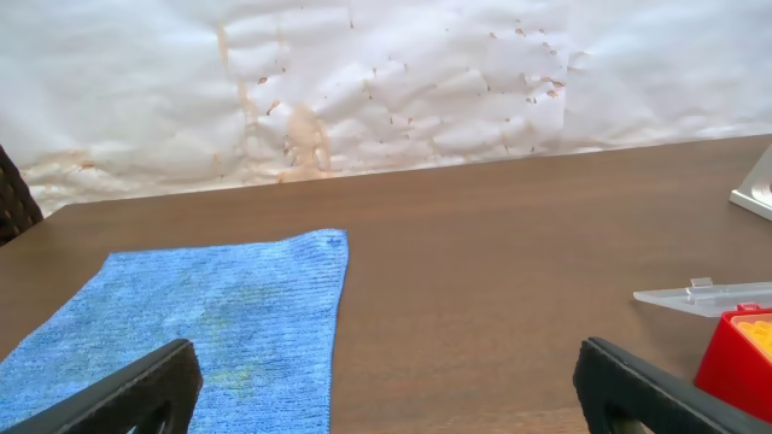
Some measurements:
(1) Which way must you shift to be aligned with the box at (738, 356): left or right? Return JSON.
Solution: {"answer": "right"}
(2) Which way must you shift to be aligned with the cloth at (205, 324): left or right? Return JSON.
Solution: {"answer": "left"}
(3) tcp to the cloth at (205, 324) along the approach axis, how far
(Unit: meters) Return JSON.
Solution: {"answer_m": 0.190}
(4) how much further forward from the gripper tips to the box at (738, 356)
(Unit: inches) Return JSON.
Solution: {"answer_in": 4.0}
